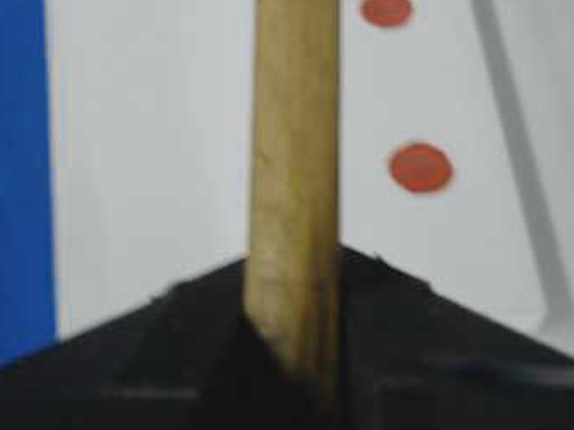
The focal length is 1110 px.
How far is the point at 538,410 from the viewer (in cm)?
7.3

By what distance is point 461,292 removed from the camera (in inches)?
12.78

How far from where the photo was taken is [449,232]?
0.334m

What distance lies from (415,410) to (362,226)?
262 millimetres

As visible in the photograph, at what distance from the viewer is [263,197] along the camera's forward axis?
12.3 centimetres

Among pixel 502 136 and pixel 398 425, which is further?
pixel 502 136

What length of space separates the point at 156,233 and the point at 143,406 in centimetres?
28.0

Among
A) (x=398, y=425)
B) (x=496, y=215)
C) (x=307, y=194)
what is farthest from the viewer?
(x=496, y=215)

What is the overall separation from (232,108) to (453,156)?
7.7cm

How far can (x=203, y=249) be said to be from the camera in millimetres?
350

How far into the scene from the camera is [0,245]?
0.354 m

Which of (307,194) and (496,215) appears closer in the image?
(307,194)

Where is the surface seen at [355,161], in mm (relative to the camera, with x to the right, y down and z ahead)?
(22, -17, 349)

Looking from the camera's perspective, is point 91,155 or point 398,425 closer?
point 398,425

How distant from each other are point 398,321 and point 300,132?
2.9 cm

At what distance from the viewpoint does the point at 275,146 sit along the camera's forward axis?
124 millimetres

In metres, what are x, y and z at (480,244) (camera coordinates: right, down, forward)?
(0.058, 0.009, 0.332)

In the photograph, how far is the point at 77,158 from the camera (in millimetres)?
366

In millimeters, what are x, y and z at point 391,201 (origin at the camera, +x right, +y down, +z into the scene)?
(32, -4, 341)

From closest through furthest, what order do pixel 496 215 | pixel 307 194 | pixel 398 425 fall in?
pixel 398 425 → pixel 307 194 → pixel 496 215

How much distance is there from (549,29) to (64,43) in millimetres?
169

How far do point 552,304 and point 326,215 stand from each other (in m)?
0.236

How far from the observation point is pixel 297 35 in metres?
0.126
